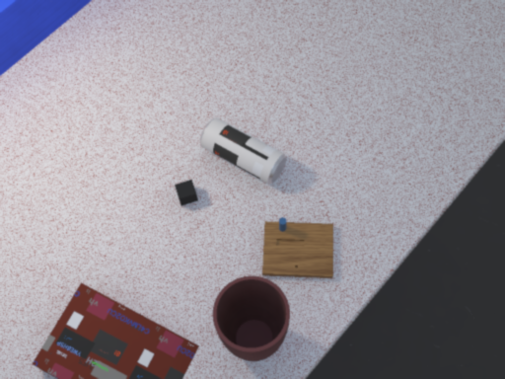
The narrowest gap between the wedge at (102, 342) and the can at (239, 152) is 26.6 centimetres.
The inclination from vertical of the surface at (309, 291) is 90°.
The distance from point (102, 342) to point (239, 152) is 34.7 centimetres.
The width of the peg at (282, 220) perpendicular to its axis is 1.1 centimetres.
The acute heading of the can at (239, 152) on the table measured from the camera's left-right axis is 32°.
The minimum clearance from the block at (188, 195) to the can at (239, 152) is 5.7 centimetres.
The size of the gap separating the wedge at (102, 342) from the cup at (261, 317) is 4.7 centimetres.
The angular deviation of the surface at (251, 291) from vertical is 4°.
